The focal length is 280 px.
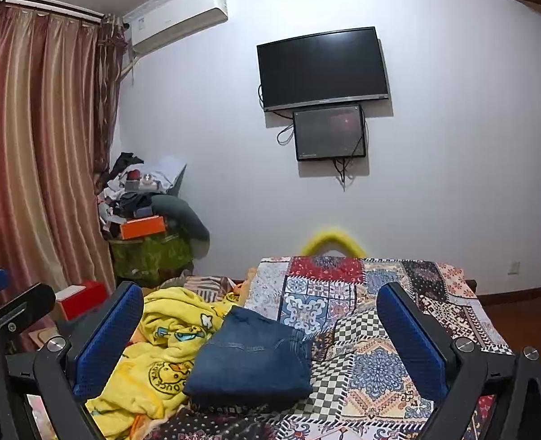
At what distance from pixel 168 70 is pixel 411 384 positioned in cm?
221.3

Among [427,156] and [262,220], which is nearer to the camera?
[427,156]

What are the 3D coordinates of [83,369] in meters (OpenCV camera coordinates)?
(-0.057, 0.047, 0.062)

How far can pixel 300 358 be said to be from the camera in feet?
1.55

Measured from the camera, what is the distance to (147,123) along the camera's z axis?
1.91 m

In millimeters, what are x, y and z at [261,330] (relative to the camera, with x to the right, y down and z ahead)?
(-19, 251, 600)

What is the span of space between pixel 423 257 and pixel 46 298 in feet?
5.63

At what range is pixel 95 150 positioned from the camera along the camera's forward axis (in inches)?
69.89

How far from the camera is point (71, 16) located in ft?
4.26

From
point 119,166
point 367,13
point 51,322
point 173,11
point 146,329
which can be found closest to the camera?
point 146,329

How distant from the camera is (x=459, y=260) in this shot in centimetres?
139.3

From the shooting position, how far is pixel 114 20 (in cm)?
159.4

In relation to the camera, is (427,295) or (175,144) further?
(175,144)

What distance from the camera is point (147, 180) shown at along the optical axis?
1.70 m

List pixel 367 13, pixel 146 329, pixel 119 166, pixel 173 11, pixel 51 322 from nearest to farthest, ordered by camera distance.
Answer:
1. pixel 146 329
2. pixel 51 322
3. pixel 367 13
4. pixel 173 11
5. pixel 119 166

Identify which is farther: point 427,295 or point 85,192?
point 85,192

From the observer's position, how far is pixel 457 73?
1.16m

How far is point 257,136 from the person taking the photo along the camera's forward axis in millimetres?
1651

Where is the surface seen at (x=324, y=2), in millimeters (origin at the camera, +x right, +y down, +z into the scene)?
(351, -1326, 1298)

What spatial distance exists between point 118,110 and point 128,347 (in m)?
2.10

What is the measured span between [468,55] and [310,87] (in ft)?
3.35

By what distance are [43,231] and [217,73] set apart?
1525 mm

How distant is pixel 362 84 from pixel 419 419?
1.48 meters
